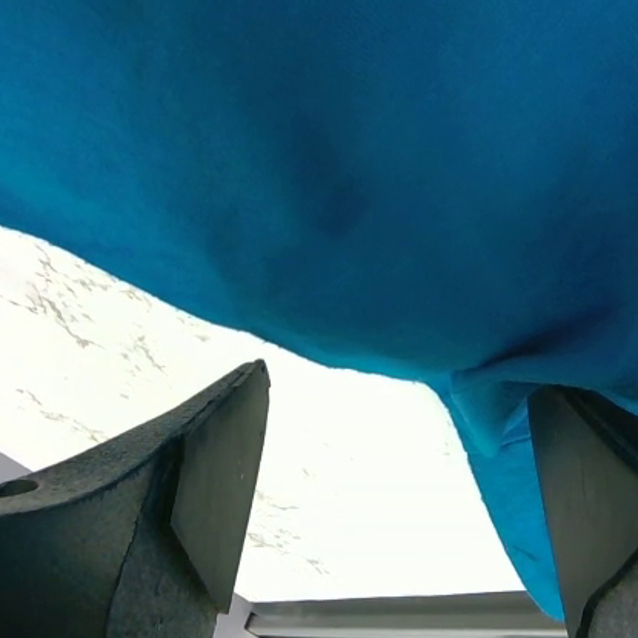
| the blue cloth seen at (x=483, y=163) horizontal offset from tool tip | 1.6 cm to the right |
| forward gripper travel left to the blue cloth | 0.8 cm |
